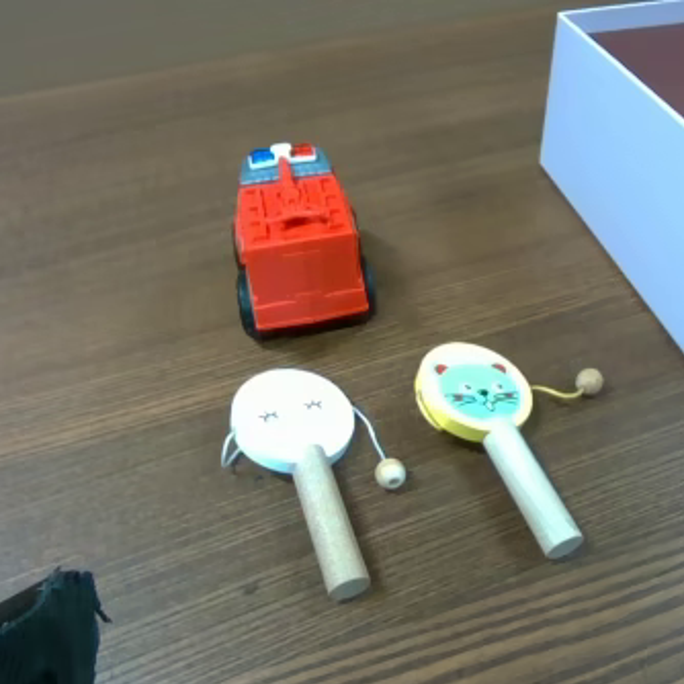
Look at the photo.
**Question:** Suppose the image is cut in two down the middle and only the left piece is saved. Is the yellow cat-face rattle drum @ column 474, row 390 in the saved piece?
**Answer:** no

**Question:** For someone standing across from the camera and looking straight back at it, is the red toy truck @ column 306, row 277 to the right or left of the yellow cat-face rattle drum @ column 474, row 390?
**Answer:** right

**Question:** Rotate this image 180 degrees: would the yellow cat-face rattle drum @ column 474, row 390 then appear higher than the red toy truck @ column 306, row 277?
**Answer:** yes

**Question:** When the gripper slides sideways to push the red toy truck @ column 306, row 277, which side of the gripper trails, left or right, from the camera's view?
**Answer:** right

**Question:** When a scanner sweeps this picture from top to bottom, does it reach the red toy truck @ column 306, row 277 later than the yellow cat-face rattle drum @ column 474, row 390?
**Answer:** no

